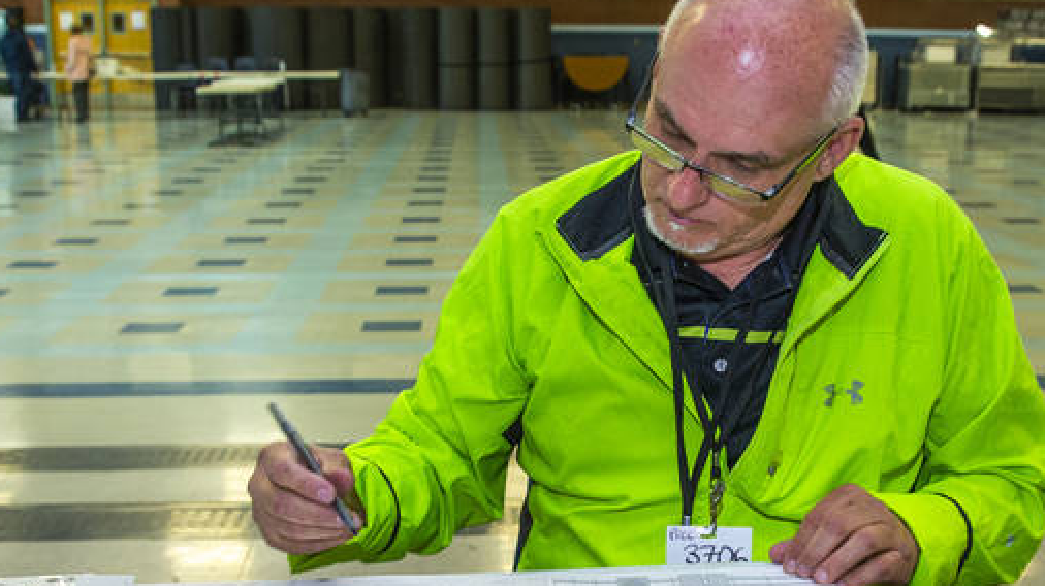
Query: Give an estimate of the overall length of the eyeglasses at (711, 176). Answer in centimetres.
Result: about 13.2 centimetres
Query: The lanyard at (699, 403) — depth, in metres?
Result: about 1.728 metres
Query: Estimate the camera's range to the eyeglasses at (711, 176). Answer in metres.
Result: about 1.599 metres
